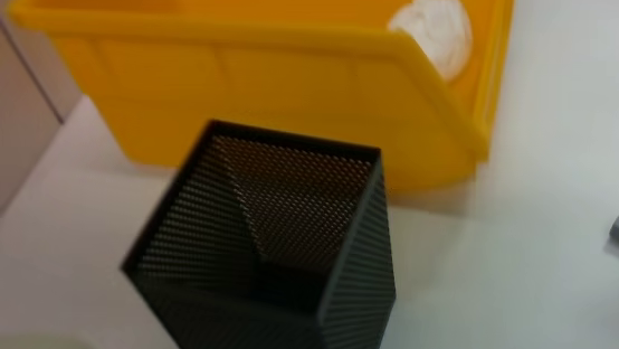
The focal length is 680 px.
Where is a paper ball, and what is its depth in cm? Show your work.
Pixel: (432, 29)
Edges: (411, 2), (468, 55)
Apparent size = √((468 - 411)² + (55 - 2)²) = 78 px
Real size ≈ 4.3 cm
Distance = focal length · real size / apparent size = 680 · 4.3 / 78 = 37.5 cm
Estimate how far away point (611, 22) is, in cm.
43.2
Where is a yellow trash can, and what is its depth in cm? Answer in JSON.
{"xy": [279, 68], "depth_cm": 30.2}
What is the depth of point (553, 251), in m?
0.338
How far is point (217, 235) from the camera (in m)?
0.288
